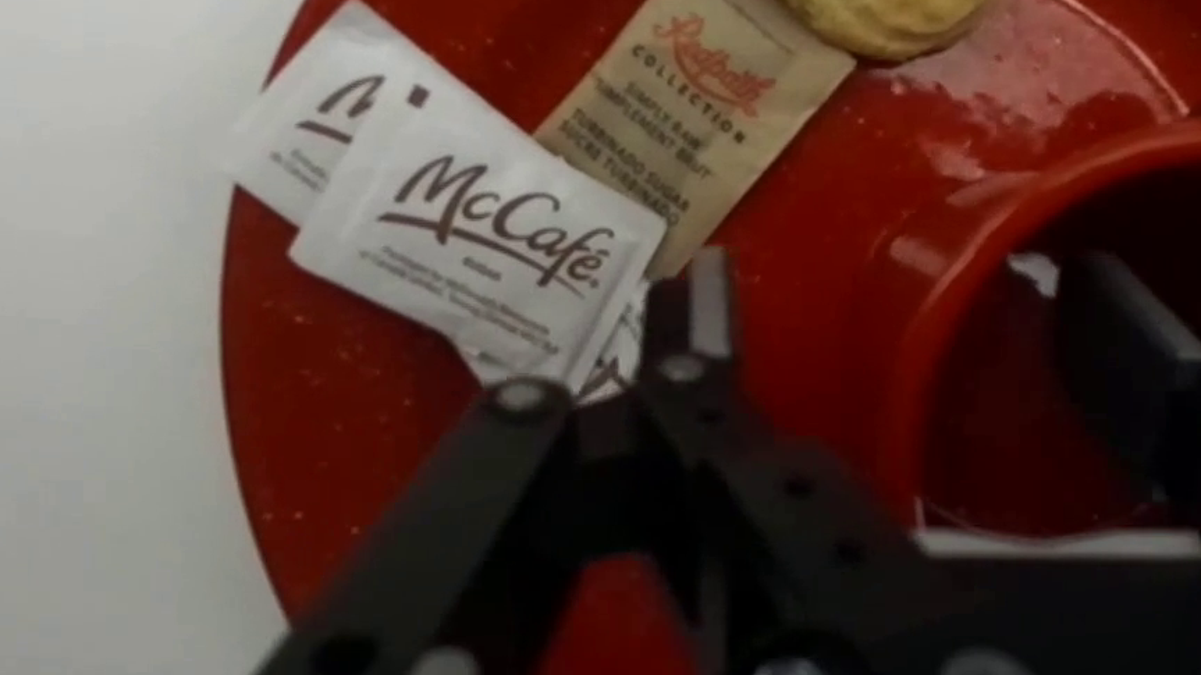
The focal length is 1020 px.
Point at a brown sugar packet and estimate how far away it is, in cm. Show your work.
Position in the image: (716, 74)
Endpoints: (611, 46), (760, 173)
Size in pixels = sqrt((760 - 611)^2 + (173 - 46)^2) = 196 px
Real size ≈ 4.2 cm
Distance = focal length * real size / size in pixels = 1020 * 4.2 / 196 = 21.9 cm
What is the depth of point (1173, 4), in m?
0.212
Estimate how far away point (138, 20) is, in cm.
22.5
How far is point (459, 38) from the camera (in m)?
0.211
